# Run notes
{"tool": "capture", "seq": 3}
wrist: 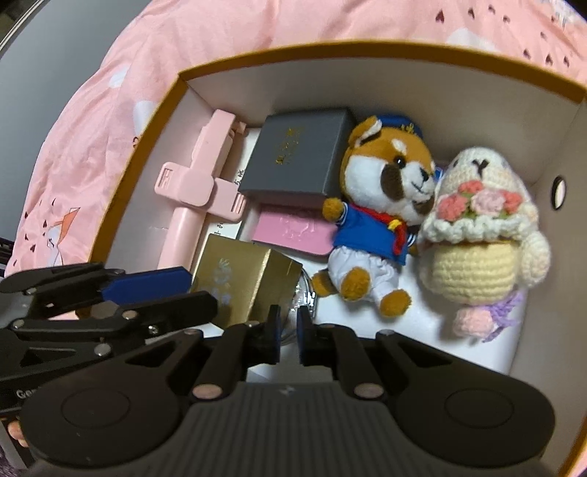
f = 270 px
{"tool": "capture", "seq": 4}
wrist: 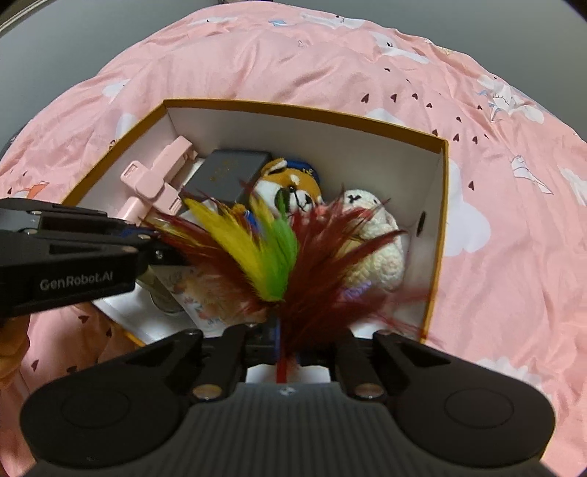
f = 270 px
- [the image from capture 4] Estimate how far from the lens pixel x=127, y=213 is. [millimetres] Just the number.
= 249
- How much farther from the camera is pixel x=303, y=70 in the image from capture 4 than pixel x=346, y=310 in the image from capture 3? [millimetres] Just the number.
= 124
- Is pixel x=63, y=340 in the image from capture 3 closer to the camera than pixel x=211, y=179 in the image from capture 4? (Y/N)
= Y
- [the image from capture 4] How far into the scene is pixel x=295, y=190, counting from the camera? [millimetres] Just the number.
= 234
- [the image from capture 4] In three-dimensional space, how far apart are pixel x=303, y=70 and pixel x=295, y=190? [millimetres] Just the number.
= 211
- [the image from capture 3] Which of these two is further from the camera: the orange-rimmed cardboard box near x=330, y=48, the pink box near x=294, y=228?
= pink box
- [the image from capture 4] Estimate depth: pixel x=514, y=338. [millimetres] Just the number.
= 201
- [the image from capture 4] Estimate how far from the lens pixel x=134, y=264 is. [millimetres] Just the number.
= 102
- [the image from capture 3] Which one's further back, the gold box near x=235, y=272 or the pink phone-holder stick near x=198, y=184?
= pink phone-holder stick
